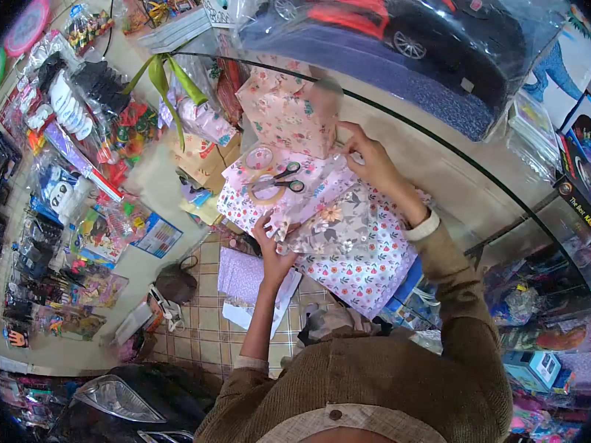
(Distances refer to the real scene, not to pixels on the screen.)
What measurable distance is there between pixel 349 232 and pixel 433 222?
152 mm

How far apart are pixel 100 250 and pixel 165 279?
67.1 centimetres

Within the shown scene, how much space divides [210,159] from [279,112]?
1.993ft

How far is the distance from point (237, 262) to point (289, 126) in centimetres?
108.1

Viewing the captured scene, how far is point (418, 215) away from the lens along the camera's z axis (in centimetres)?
33.2

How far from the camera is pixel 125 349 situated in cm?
116.9

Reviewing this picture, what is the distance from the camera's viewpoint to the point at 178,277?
1.535 m

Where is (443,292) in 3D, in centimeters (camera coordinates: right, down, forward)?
(26.1, 12.8, 32.6)

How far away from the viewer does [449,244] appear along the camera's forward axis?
1.014ft

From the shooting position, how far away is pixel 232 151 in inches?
40.28

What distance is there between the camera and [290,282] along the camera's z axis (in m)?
1.388

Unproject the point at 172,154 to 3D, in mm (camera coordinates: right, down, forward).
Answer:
(-619, -333, 982)

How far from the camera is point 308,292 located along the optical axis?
143.1 cm

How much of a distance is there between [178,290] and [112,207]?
869mm

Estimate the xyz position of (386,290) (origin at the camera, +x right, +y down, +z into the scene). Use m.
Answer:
(0.201, 0.153, 0.456)

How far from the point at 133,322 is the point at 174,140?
1.401 meters

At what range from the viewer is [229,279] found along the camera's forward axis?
4.584 feet

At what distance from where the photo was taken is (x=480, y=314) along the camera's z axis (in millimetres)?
237
